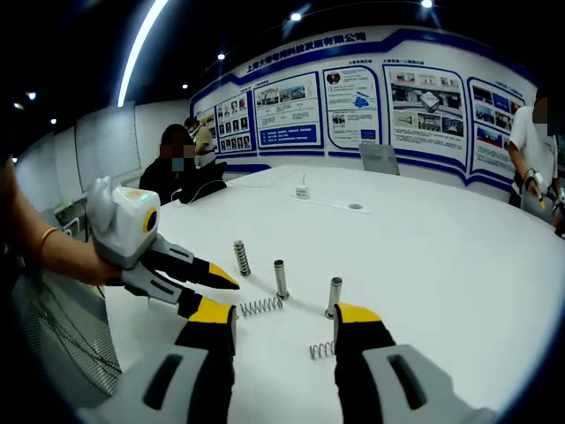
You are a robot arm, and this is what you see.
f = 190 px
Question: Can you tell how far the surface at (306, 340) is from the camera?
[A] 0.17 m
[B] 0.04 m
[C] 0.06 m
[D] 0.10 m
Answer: [A]

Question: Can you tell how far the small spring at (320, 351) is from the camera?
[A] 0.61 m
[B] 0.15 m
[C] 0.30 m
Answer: [B]

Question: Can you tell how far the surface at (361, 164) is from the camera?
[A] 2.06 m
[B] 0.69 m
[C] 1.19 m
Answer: [A]

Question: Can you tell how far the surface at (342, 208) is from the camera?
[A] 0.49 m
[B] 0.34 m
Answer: [A]

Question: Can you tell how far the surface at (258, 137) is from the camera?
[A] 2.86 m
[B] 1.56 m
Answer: [A]

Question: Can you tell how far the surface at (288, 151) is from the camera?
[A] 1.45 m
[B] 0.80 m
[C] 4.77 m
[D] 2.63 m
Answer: [D]

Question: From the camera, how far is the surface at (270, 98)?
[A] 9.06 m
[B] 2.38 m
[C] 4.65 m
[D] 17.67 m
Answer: [B]

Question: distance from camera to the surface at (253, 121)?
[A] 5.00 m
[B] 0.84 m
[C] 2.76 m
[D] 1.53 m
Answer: [C]

